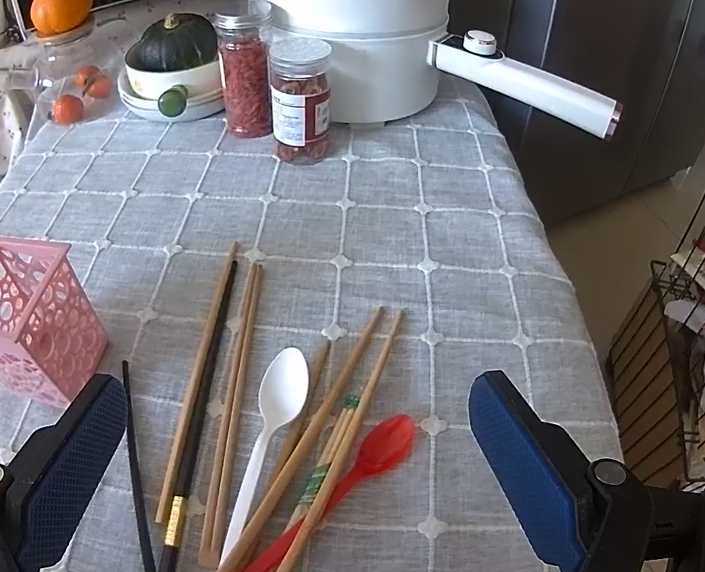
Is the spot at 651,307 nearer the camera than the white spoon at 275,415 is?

nope

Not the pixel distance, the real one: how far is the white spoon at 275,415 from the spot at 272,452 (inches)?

It comes to 1.0 in.

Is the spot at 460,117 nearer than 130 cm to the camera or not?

yep

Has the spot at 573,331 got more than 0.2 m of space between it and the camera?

yep

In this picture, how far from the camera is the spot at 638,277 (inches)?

About 31.4 in.

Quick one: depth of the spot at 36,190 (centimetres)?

Looks like 42.0 cm.

